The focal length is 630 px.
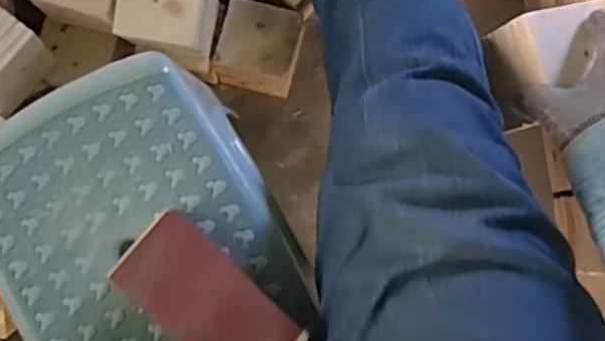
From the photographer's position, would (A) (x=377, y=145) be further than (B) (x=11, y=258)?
No

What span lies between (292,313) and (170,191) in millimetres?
141

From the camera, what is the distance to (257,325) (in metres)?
0.474

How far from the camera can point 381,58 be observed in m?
0.528

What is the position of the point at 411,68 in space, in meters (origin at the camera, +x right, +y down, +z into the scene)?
(0.087, -0.082, 0.504)

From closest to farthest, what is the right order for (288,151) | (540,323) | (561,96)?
(540,323), (561,96), (288,151)

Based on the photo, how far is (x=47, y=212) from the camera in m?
0.523

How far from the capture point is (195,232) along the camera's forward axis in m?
0.485

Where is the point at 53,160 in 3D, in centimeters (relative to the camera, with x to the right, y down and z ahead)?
(-21.1, -0.9, 52.5)

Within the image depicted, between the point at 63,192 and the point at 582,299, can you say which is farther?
the point at 63,192

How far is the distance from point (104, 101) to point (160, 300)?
0.178 m

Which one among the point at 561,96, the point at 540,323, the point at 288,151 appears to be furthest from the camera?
the point at 288,151

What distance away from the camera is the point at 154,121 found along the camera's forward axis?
0.525 meters

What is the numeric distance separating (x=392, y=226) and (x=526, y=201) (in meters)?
0.096

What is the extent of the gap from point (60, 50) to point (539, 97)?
0.566 meters

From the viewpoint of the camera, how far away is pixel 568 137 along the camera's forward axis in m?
0.483

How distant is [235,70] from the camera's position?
0.766m

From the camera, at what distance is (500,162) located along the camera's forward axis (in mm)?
461

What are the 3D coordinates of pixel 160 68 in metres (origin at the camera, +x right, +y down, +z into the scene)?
(-0.123, -0.089, 0.540)

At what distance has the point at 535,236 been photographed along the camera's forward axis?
0.444m

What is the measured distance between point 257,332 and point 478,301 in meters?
0.165

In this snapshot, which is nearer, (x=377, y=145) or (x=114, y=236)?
(x=377, y=145)

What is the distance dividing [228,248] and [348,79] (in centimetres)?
18.0
